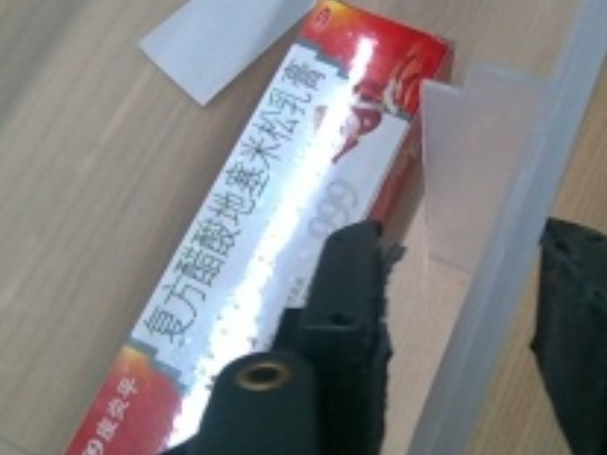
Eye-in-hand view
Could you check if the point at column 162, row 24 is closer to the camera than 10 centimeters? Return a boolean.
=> false
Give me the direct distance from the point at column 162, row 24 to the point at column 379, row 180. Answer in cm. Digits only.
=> 10.1
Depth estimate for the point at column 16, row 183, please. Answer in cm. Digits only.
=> 21.2
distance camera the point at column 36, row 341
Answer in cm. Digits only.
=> 19.4
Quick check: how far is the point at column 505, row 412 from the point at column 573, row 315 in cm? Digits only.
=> 9.1
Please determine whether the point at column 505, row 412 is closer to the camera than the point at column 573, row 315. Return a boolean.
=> false
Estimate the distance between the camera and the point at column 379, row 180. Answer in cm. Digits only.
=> 16.4
